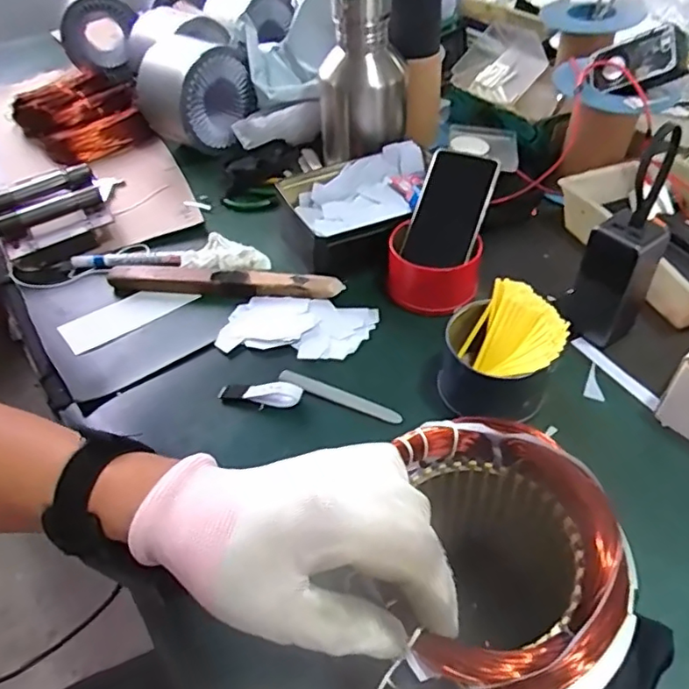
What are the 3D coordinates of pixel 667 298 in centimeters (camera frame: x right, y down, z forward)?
(34.5, -4.9, 61.6)

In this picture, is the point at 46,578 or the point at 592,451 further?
the point at 46,578

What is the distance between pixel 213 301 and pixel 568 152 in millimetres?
490

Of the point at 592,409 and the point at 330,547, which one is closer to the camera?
the point at 330,547

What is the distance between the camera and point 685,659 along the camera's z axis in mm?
398

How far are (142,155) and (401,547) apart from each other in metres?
0.920

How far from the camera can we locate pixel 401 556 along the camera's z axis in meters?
0.237

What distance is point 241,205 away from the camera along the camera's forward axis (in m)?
0.830

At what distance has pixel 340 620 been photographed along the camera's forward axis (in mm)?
246

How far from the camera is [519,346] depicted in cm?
52.2

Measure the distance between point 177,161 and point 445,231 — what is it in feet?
1.714

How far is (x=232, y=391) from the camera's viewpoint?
583 millimetres

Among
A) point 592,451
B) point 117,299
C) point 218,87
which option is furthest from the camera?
point 218,87

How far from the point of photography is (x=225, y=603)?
10.05 inches

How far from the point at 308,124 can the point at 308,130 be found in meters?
0.013

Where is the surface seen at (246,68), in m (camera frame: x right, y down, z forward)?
(-0.152, -0.430, 0.898)

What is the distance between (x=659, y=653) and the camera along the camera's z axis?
15.50 inches

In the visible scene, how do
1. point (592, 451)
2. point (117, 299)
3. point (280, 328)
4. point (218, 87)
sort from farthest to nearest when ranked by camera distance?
point (218, 87)
point (117, 299)
point (280, 328)
point (592, 451)

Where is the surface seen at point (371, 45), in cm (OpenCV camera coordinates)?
(3.4, -38.2, 73.4)

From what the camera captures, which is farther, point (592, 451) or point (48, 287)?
point (48, 287)

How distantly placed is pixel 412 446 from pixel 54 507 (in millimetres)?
191

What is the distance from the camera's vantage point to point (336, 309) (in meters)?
0.657

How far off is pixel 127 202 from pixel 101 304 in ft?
0.824
